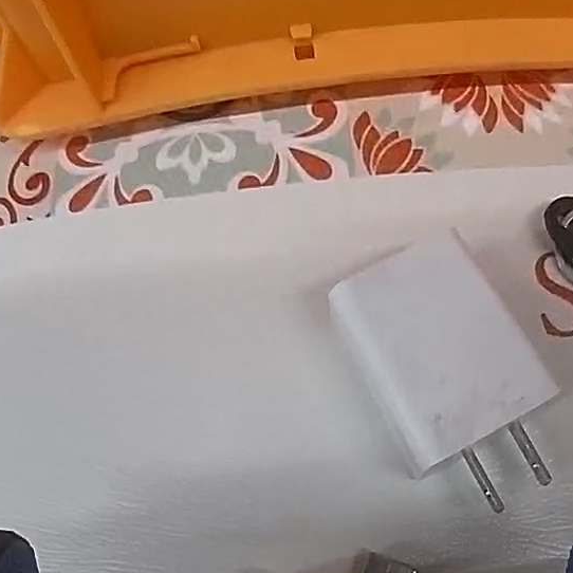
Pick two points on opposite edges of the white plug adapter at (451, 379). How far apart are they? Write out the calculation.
Real size ≈ 3.5 cm
Edges: (385, 415), (527, 339)
Size in the image = √((527 − 385)² + (415 − 339)²) = 161 px
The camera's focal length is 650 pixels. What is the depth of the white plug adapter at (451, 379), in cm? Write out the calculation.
Distance from the camera = focal length × real size ÷ size in the image = 650 × 3.5 ÷ 161 = 14.1 cm
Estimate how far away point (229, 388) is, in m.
0.162
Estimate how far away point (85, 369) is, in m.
0.167
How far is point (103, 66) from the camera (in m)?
0.169
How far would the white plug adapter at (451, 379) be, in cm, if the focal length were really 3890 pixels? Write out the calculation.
Distance from the camera = focal length × real size ÷ size in the image = 3890 × 3.5 ÷ 161 = 84.6 cm
